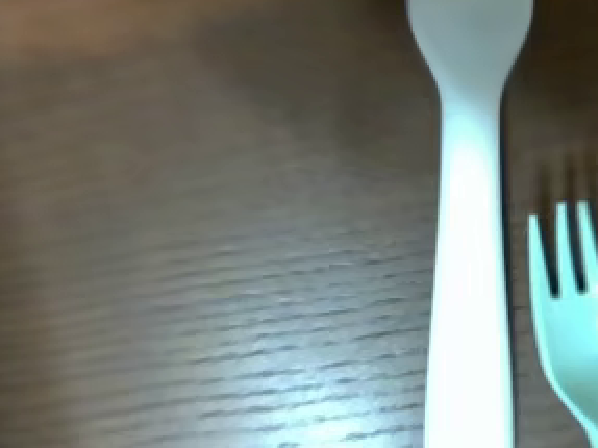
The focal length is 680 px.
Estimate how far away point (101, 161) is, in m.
0.161
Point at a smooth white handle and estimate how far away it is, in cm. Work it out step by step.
Pixel: (467, 401)
Endpoints: (432, 304), (507, 304)
Apparent size = 507 − 432 = 75 px
True size ≈ 1.8 cm
Distance from the camera = focal length × true size ÷ apparent size = 680 × 1.8 ÷ 75 = 16.3 cm
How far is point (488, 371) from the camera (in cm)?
16.5
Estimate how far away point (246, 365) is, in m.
0.172
